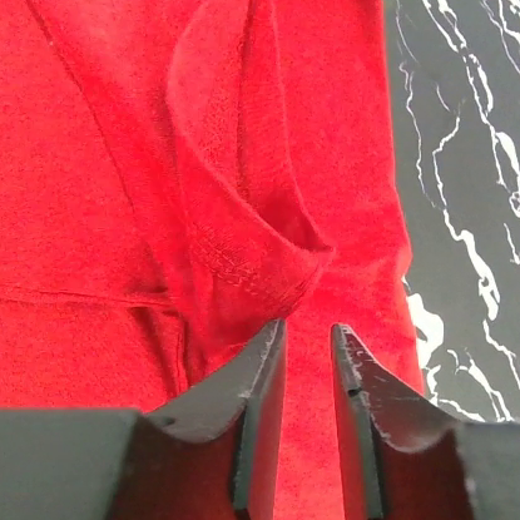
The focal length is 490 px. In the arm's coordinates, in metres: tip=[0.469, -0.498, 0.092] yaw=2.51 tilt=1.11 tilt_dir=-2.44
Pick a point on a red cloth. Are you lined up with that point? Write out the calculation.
Red cloth: pixel (153, 158)
Spot straight below the gripper: (242, 348)
Gap right in the picture ≈ -0.043 m
Gap up in the picture ≈ 0.073 m
Picture right, in the arm's axes = (cos(yaw), sin(yaw)) = (cos(2.51), sin(2.51)) = (-0.807, 0.590)
Picture up, in the arm's axes = (-sin(yaw), cos(yaw)) = (-0.590, -0.807)
Move = gap right × picture right + gap up × picture up = -0.043 × (-0.807, 0.590) + 0.073 × (-0.590, -0.807) = (-0.008, -0.084) m
Target = tip + move = (0.469, -0.498) + (-0.008, -0.084) = (0.461, -0.582) m
Distance to move = √((-0.008)² + (-0.084)²) = 0.084 m
Lined up (within 0.02 m)? 0.084 ≥ 0.02, so no
